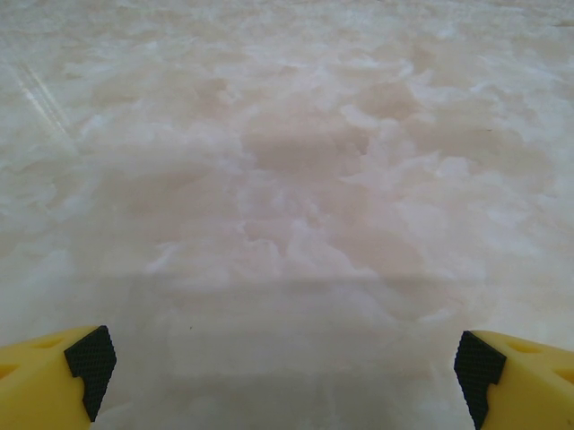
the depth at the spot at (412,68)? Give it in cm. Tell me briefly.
About 23.7 centimeters from the camera.

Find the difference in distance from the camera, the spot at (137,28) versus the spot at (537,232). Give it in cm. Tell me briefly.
It's 10.5 centimeters deeper.

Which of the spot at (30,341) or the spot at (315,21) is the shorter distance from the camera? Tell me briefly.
It's the spot at (30,341).

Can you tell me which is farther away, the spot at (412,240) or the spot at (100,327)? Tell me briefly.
The spot at (412,240) lies farther out.

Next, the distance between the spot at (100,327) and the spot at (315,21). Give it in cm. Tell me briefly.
It's about 26.7 centimeters.

